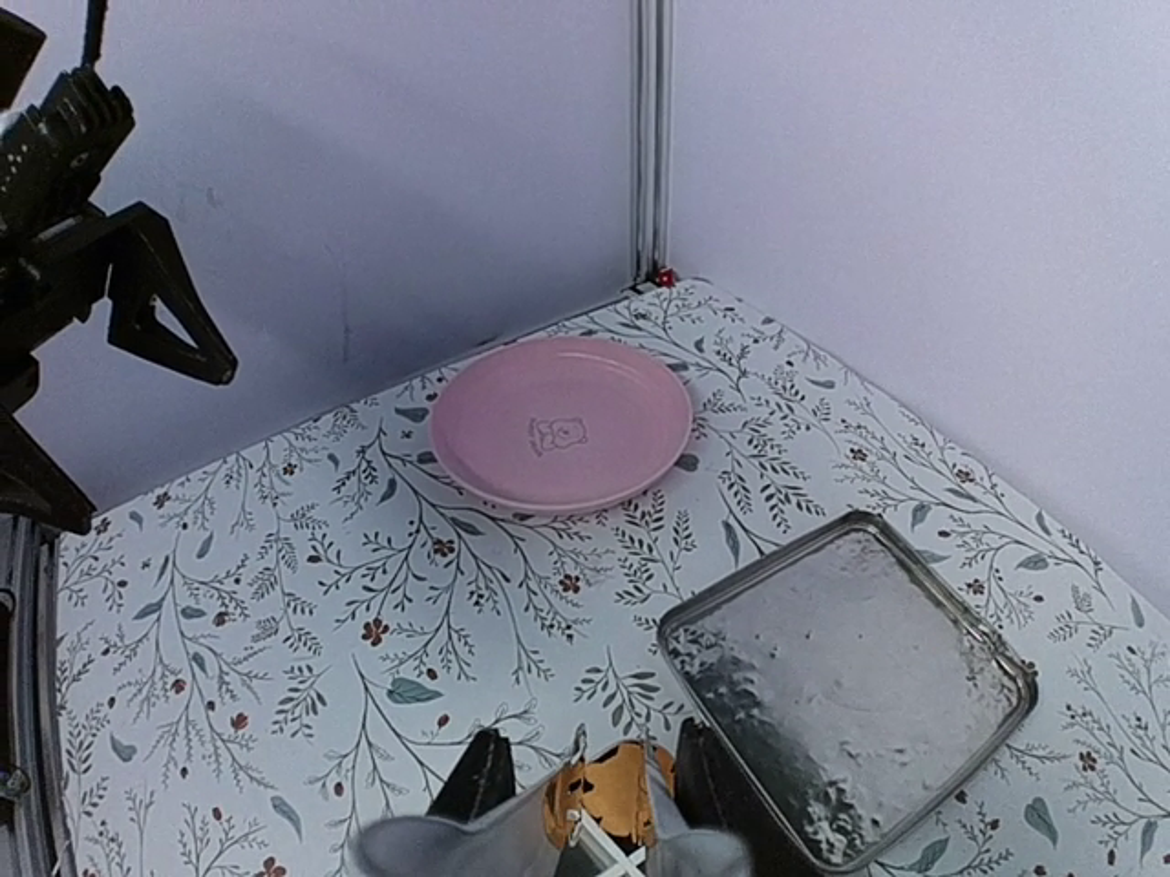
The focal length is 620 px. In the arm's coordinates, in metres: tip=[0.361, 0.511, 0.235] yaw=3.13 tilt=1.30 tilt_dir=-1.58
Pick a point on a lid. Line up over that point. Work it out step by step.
Lid: at (854, 686)
Spot straight below the gripper: below the picture
Offset right in the picture ≈ 0.143 m
Offset up in the picture ≈ 0.108 m
Picture right, in the arm's axes = (cos(yaw), sin(yaw)) = (cos(3.13), sin(3.13)) = (-1.000, 0.012)
Picture up, in the arm's axes = (-sin(yaw), cos(yaw)) = (-0.012, -1.000)
Move = offset right × picture right + offset up × picture up = 0.143 × (-1.000, 0.012) + 0.108 × (-0.012, -1.000) = (-0.144, -0.106) m
Target = tip + move = (0.361, 0.511) + (-0.144, -0.106) = (0.217, 0.405) m
Length of the move = √((-0.144)² + (-0.106)²) = 0.179 m
Lined up already (within 0.02 m)? 0.179 ≥ 0.02, so no
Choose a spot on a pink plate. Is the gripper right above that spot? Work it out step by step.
Pink plate: at (554, 424)
Spot straight below the gripper: below the picture
Offset right in the picture ≈ -0.033 m
Offset up in the picture ≈ 0.341 m
Picture right, in the arm's axes = (cos(yaw), sin(yaw)) = (cos(3.13), sin(3.13)) = (-1.000, 0.012)
Picture up, in the arm's axes = (-sin(yaw), cos(yaw)) = (-0.012, -1.000)
Move = offset right × picture right + offset up × picture up = -0.033 × (-1.000, 0.012) + 0.341 × (-0.012, -1.000) = (0.029, -0.341) m
Target = tip + move = (0.361, 0.511) + (0.029, -0.341) = (0.390, 0.170) m
Length of the move = √(0.029² + (-0.341)²) = 0.342 m
Lined up (within 0.02 m)? 0.342 ≥ 0.02, so no
